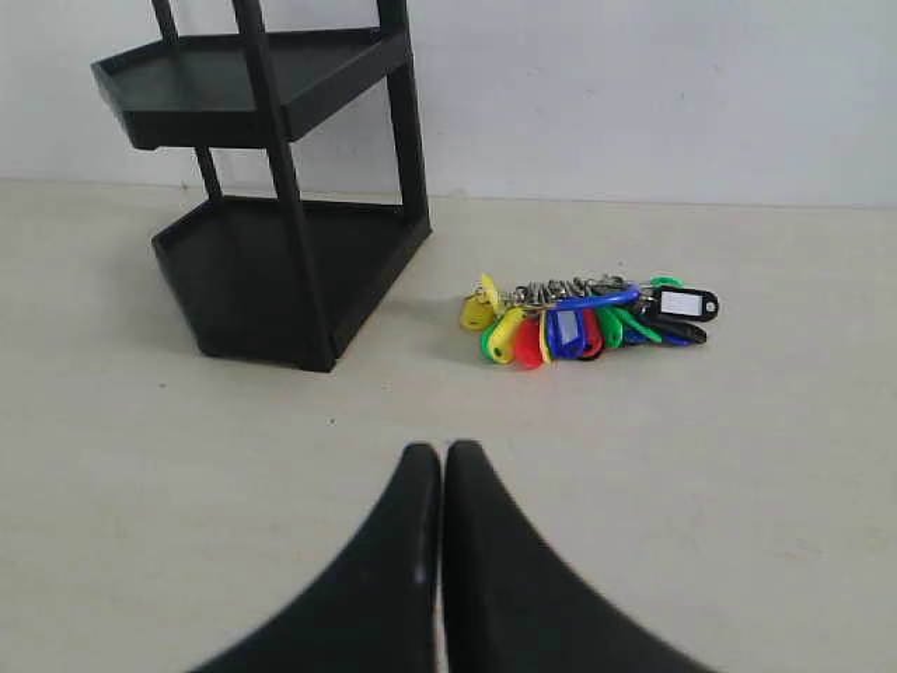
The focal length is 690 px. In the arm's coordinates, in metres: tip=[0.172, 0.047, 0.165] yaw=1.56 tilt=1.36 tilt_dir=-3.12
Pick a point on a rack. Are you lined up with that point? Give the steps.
Rack: at (282, 211)
Spot straight below the gripper: below the picture
Error right in the picture ≈ -0.106 m
Error up in the picture ≈ 0.298 m
Picture right, in the arm's axes = (cos(yaw), sin(yaw)) = (cos(1.56), sin(1.56)) = (0.011, 1.000)
Picture up, in the arm's axes = (-sin(yaw), cos(yaw)) = (-1.000, 0.011)
Move = error right × picture right + error up × picture up = -0.106 × (0.011, 1.000) + 0.298 × (-1.000, 0.011) = (-0.299, -0.103) m
New position = tip + move = (0.172, 0.047) + (-0.299, -0.103) = (-0.127, -0.056) m
Length of the move = √((-0.299)² + (-0.103)²) = 0.316 m
Lined up (within 0.02 m)? 0.316 ≥ 0.02, so no
